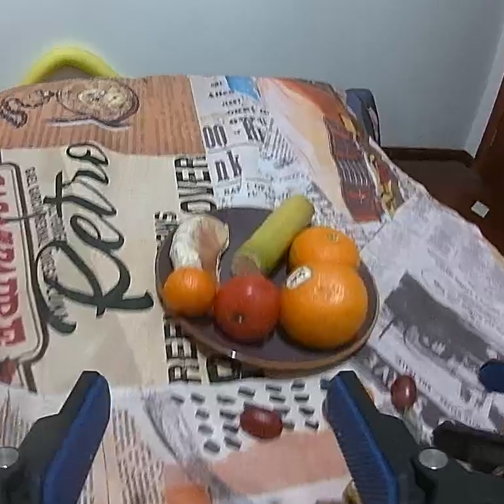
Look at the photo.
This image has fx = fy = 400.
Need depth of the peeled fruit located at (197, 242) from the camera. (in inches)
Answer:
13.3
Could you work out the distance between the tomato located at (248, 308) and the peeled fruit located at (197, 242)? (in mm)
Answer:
89
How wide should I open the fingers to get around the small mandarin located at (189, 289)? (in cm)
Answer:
3.7
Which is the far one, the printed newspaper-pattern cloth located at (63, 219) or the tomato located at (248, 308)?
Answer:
printed newspaper-pattern cloth
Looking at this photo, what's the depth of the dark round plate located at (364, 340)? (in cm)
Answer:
31.4
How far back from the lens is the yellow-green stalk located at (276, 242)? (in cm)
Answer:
34.4
